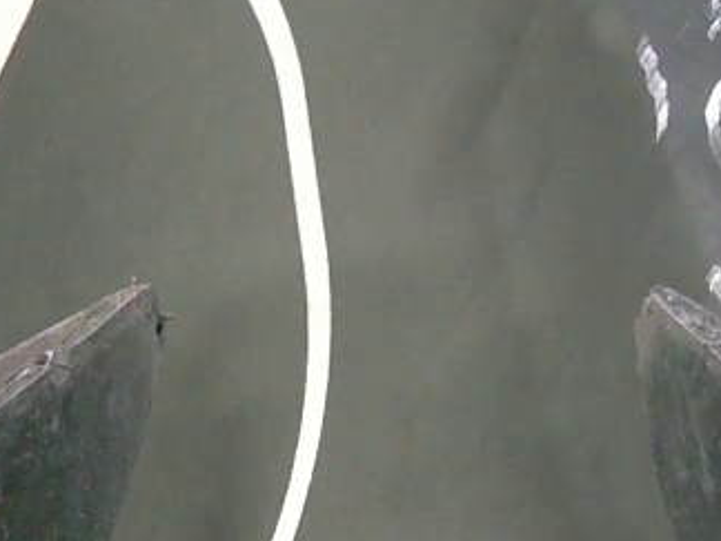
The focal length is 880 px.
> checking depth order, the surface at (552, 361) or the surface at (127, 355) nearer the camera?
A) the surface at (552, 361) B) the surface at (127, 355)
B
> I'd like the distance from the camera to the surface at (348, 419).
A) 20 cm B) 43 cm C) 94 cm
A
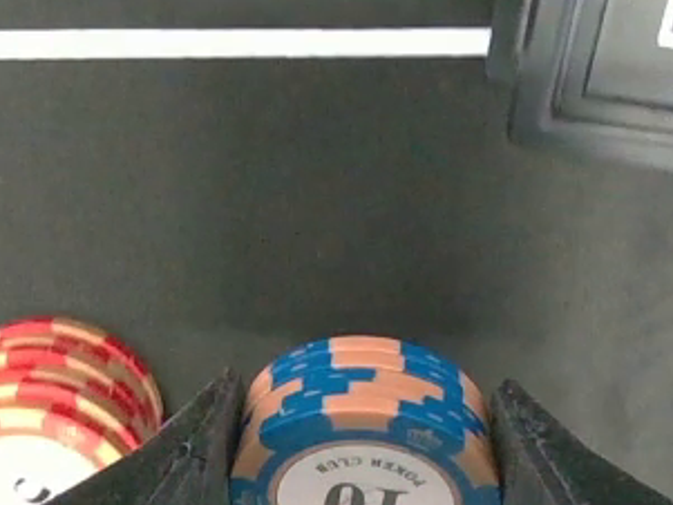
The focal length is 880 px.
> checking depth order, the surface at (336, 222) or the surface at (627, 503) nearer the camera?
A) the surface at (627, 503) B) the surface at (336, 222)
A
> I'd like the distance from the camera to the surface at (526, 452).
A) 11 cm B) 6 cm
A
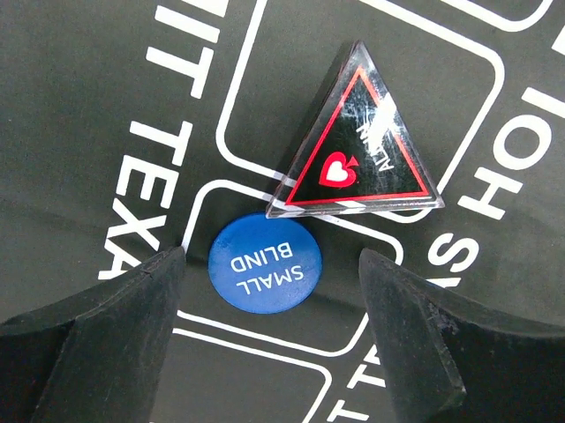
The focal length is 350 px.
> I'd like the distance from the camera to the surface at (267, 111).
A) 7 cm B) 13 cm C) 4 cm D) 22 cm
B
